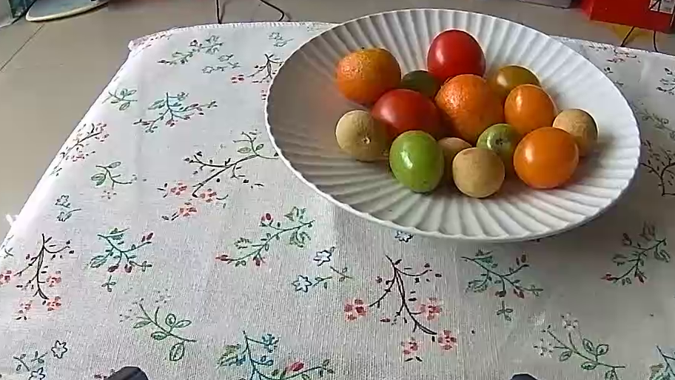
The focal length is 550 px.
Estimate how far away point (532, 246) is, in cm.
27.5
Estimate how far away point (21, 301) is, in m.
0.26
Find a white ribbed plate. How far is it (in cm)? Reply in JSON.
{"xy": [304, 107], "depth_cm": 30.4}
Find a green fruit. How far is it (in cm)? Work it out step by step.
Position in the image: (415, 157)
Endpoints: (417, 130), (417, 191)
Apparent size = 191 − 130 = 61 px
True size ≈ 3.1 cm
Depth = focal length × true size ÷ apparent size = 550 × 3.1 ÷ 61 = 28.0 cm
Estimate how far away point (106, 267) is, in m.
0.28
